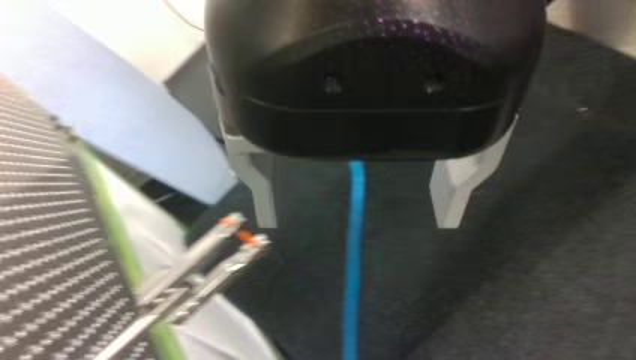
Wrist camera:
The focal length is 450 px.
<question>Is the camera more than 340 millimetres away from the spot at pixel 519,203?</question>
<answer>yes</answer>
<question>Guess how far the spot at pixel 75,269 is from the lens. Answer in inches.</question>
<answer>17.0 inches</answer>
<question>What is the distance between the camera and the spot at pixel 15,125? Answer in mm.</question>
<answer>579 millimetres</answer>
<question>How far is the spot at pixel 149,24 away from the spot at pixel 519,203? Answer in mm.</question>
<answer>1086 millimetres</answer>
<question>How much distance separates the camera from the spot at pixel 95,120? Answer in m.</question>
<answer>0.876 metres</answer>
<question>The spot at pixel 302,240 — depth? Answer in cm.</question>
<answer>94.2 centimetres</answer>
